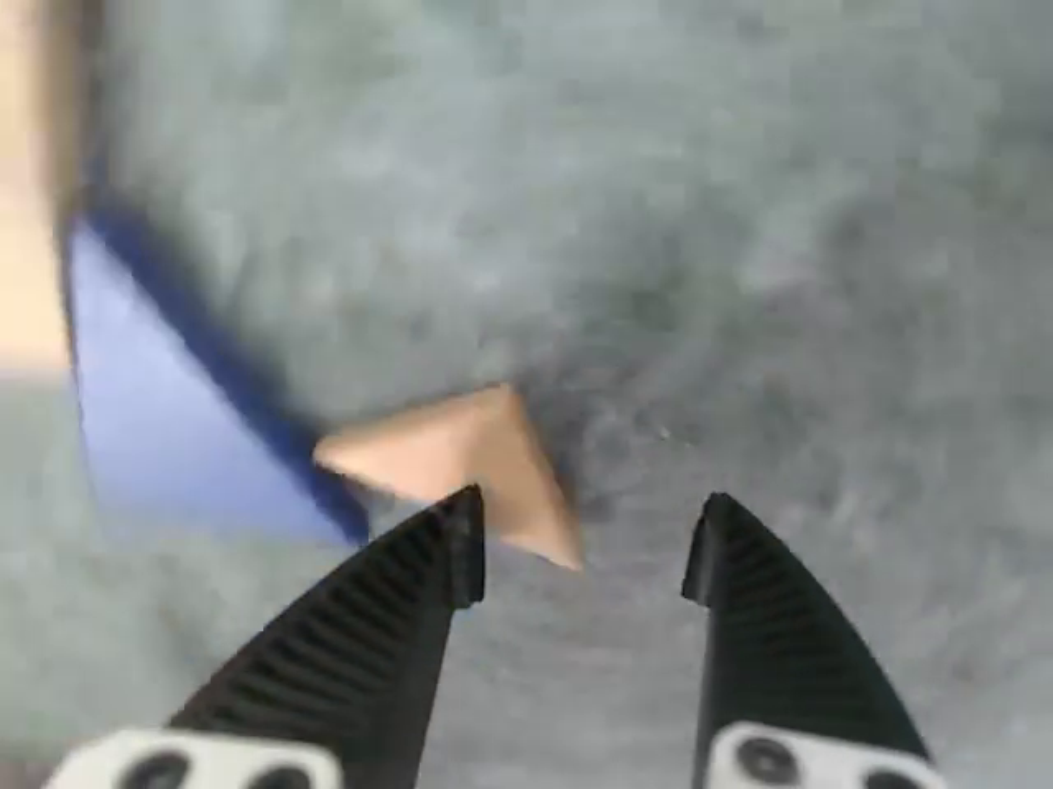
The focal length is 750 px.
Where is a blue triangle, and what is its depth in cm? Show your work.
Location: (188, 439)
Endpoints: (95, 485), (243, 362)
Apparent size = √((243 - 95)² + (485 - 362)²) = 192 px
Actual size ≈ 3.3 cm
Distance = focal length × actual size / apparent size = 750 × 3.3 / 192 = 12.9 cm
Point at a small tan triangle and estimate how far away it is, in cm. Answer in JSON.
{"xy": [422, 452], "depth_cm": 11.6}
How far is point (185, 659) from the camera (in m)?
0.16
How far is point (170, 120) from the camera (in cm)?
10.3
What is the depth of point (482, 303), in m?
0.11
